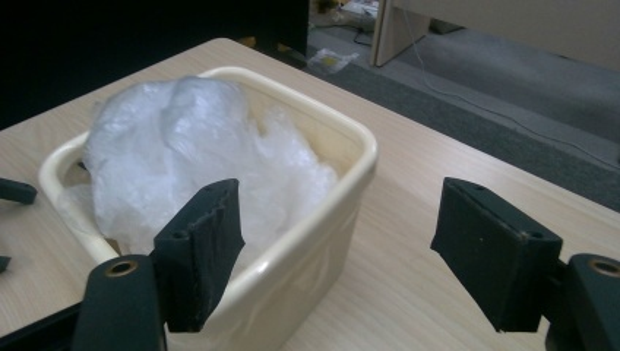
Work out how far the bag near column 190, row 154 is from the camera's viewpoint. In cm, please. 15.6 cm.
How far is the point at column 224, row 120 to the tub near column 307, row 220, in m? The distance is about 0.067 m.
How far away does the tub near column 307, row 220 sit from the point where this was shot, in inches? Roughly 6.1 in.
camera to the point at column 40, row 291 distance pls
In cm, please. Approximately 28.3 cm.
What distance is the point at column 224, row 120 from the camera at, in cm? The depth is 16.6 cm.
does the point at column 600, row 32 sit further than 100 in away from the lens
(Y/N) N
